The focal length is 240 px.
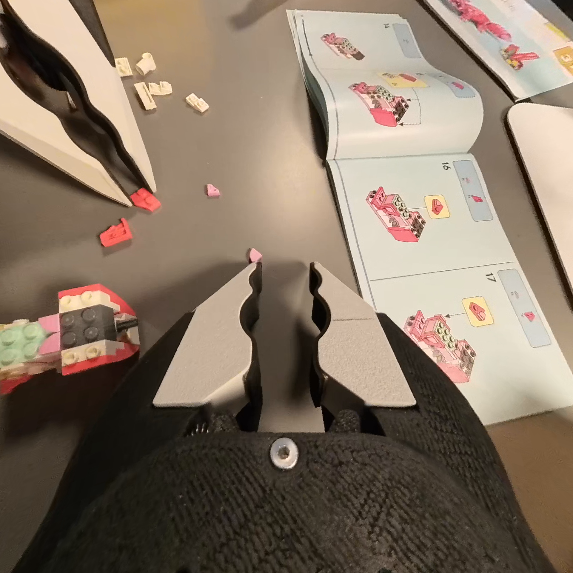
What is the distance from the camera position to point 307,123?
0.655ft

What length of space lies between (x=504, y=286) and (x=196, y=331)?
20.5cm

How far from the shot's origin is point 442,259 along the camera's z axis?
171 mm

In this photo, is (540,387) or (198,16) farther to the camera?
(198,16)

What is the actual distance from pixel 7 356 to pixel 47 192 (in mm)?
117

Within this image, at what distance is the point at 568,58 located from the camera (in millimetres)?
264

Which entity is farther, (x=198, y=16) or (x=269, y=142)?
(x=198, y=16)

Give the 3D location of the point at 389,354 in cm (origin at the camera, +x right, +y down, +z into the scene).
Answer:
(3.3, 2.2, 7.7)

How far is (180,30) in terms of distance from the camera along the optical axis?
217 mm

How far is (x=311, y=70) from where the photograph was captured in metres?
0.20

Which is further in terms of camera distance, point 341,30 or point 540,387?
point 341,30

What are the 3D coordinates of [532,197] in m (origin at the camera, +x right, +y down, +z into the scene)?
(0.205, -0.074, 0.200)

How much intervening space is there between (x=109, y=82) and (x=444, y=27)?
13.58 inches

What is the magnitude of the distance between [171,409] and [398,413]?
0.192 feet

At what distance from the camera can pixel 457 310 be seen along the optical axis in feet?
0.53

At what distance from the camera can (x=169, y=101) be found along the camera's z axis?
191mm

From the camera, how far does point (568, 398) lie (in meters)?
0.15

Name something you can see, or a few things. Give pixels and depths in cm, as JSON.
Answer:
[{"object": "grey worktop", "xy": [248, 139], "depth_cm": 18.8}, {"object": "white board", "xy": [545, 161], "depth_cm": 20.9}, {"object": "open instruction booklet", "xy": [403, 192], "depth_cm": 18.4}]
